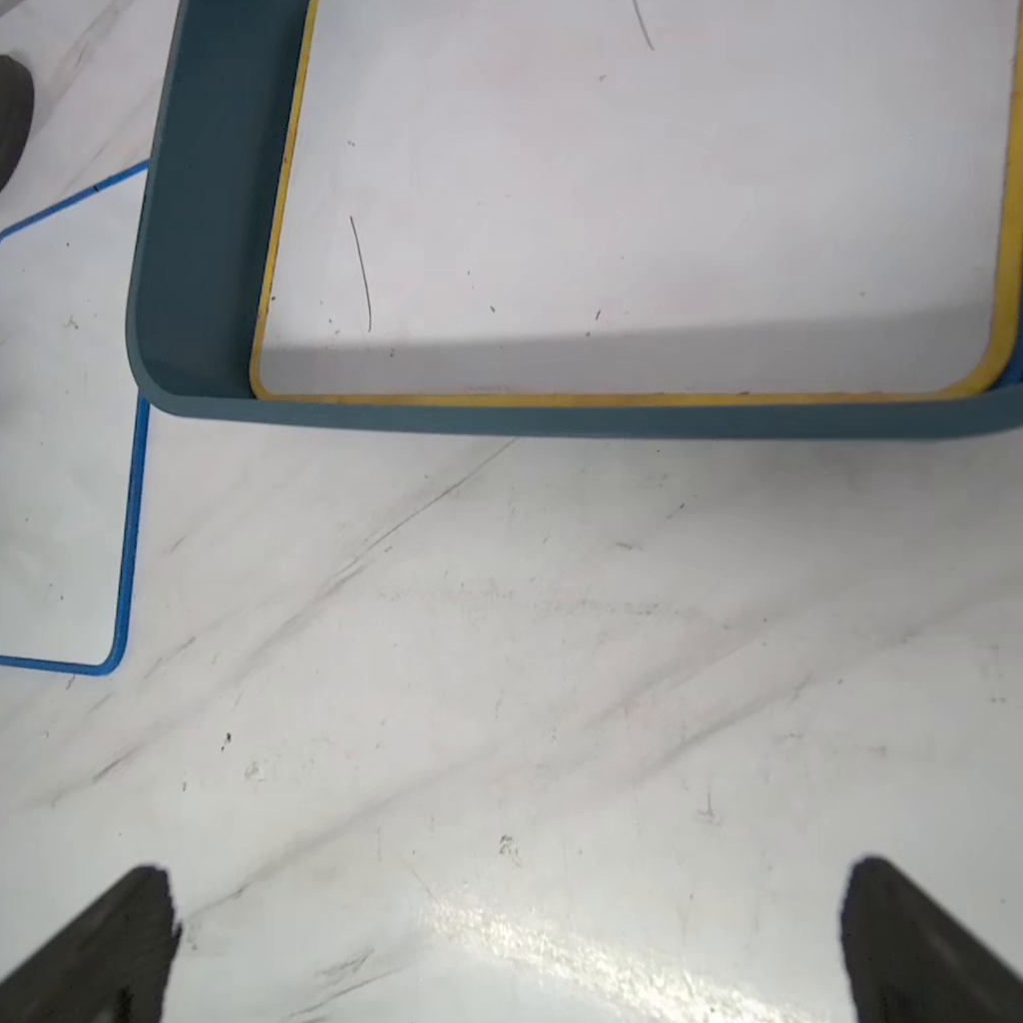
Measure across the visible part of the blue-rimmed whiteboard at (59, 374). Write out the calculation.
Real size ≈ 31.5 cm
Edges: (30, 667), (77, 193)
Apparent size = √((77 - 30)² + (667 - 193)²) = 476 px
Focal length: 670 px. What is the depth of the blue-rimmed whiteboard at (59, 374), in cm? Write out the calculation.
Distance = focal length · real size / apparent size = 670 · 31.5 / 476 = 44.3 cm
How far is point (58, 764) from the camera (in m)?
0.40
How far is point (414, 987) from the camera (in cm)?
26.8
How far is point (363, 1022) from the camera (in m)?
0.28
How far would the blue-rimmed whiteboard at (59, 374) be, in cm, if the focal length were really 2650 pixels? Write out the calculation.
Distance = focal length · real size / apparent size = 2650 · 31.5 / 476 = 175.4 cm
